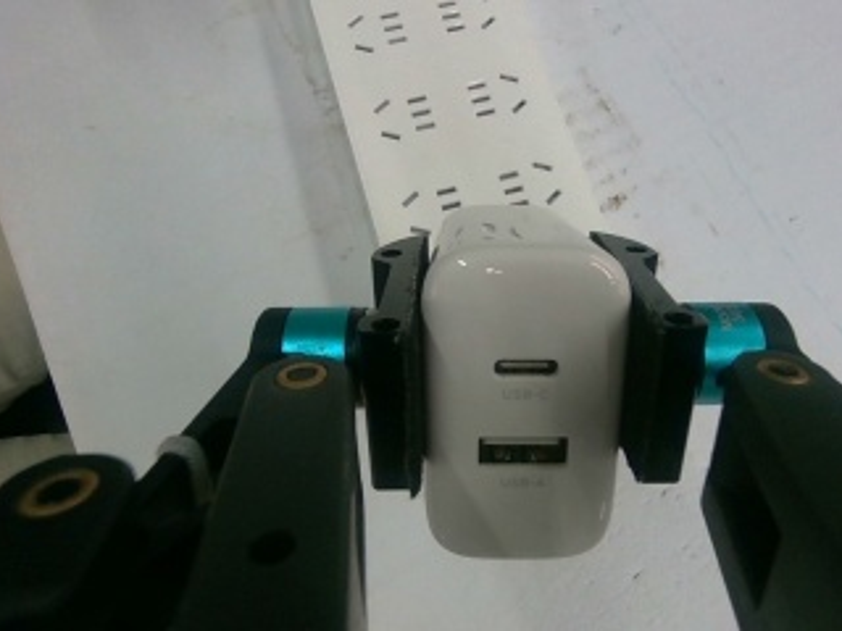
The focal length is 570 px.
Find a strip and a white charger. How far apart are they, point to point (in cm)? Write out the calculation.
Strip: at (445, 90), depth ≈ 23.2 cm
White charger: at (524, 395), depth ≈ 9.5 cm
Offset across the image ≈ 10.6 cm
Depth offset = 23.2 − 9.5 = 13.7 cm
Straight-line distance = √(offset across the image² + depth offset²) = √(10.6² + 13.7²) = 17.3 cm
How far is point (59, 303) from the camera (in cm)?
22.8
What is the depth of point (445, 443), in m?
0.099
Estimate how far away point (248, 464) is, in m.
0.061
